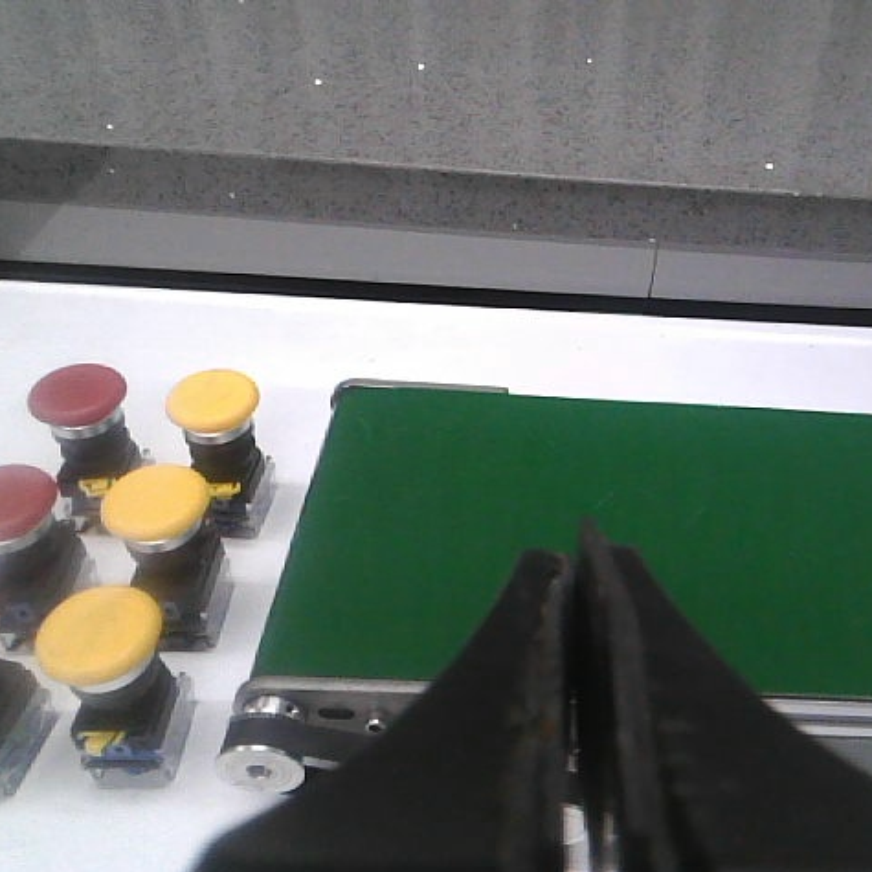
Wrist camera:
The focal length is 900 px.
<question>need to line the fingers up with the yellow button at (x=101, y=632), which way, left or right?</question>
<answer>Going by the photo, left.</answer>
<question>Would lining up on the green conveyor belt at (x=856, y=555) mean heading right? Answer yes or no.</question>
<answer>Yes</answer>
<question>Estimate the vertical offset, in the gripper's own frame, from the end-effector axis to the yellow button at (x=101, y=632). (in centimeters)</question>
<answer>You'd move 10.7 centimeters down.</answer>
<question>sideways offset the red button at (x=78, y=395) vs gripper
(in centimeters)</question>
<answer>Around 20.8 centimeters left.</answer>
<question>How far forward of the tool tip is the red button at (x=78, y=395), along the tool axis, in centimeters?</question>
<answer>Roughly 27.5 centimeters ahead of the tips.</answer>
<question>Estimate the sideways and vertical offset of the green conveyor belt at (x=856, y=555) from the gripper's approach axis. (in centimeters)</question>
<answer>It's 11.6 centimeters right and 11.0 centimeters down.</answer>
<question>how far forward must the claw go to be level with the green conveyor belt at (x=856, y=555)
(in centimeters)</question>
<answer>21.7 centimeters ahead.</answer>
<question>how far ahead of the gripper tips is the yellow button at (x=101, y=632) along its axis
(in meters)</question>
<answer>Still 0.164 meters.</answer>
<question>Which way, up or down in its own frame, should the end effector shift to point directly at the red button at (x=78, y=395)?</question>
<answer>Move the gripper down.</answer>
